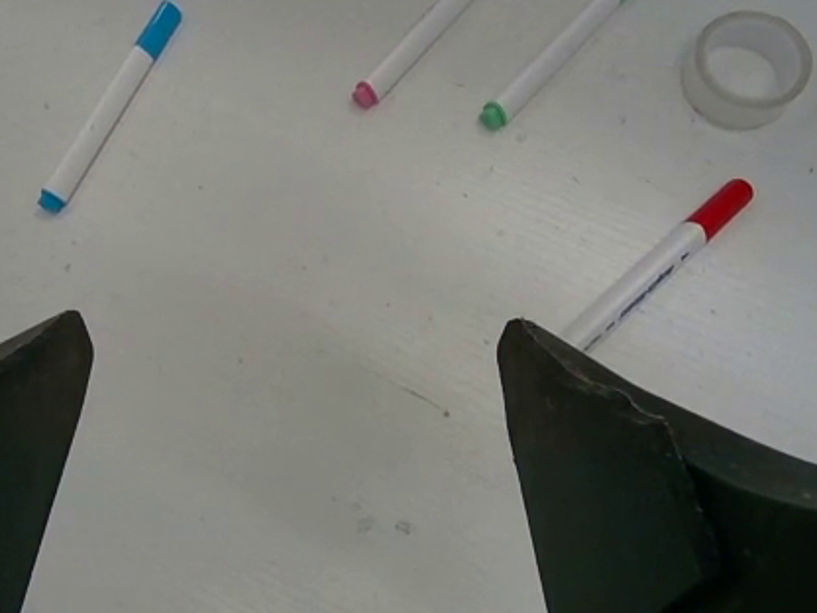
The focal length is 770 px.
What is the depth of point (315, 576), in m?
0.302
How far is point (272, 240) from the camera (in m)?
0.352
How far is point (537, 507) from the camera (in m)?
0.125
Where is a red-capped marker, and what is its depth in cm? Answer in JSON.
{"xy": [596, 323], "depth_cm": 32.0}
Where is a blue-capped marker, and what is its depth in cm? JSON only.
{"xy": [156, 34], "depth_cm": 38.9}
